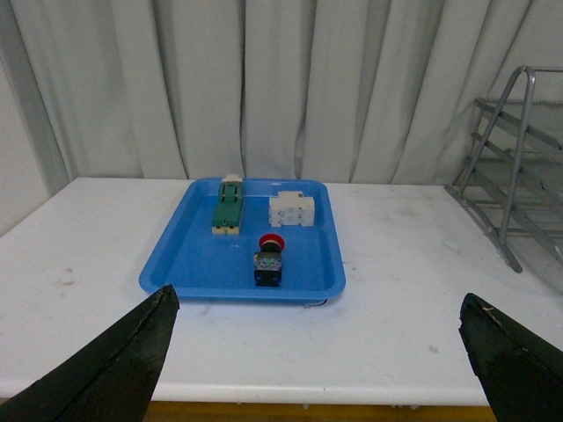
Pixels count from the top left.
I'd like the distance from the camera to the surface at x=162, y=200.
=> 68.2 cm
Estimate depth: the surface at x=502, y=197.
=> 56.8 cm
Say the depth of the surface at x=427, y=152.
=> 70.6 cm
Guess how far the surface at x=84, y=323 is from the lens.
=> 42.3 cm
